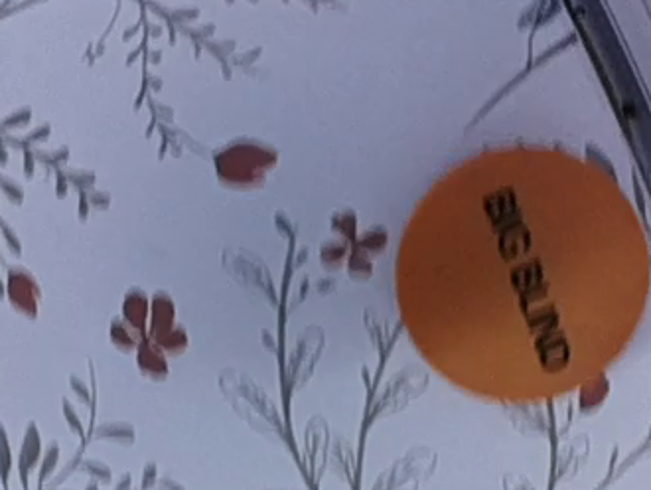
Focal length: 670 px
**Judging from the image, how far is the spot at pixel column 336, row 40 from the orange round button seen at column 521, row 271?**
Around 0.056 m.

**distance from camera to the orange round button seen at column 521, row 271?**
Around 0.122 m.

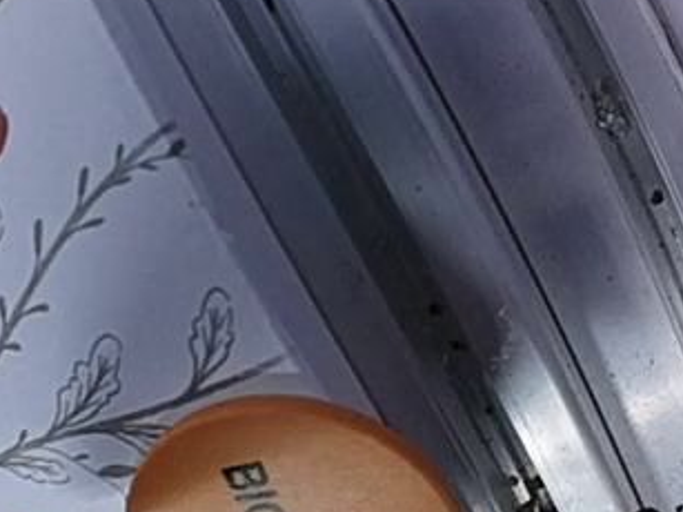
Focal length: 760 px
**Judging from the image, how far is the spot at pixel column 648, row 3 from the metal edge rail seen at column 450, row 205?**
Around 0.053 m.

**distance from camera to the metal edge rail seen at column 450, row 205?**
Around 0.105 m.

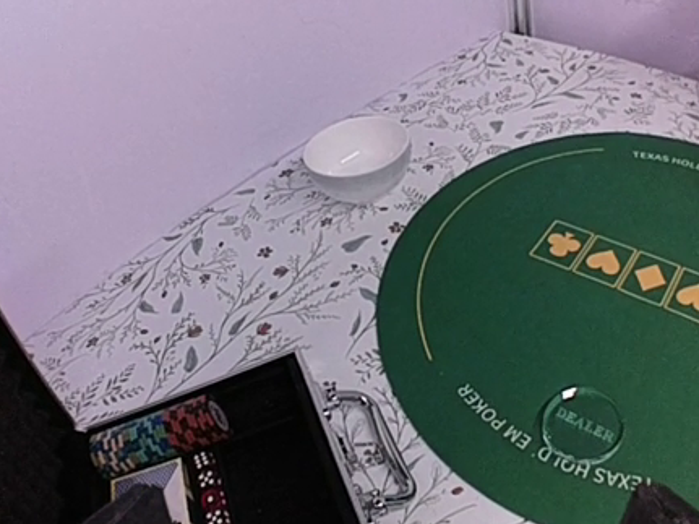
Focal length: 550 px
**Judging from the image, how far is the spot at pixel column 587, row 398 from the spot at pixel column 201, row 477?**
Around 0.292 m.

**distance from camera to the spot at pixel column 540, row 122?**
Around 0.652 m.

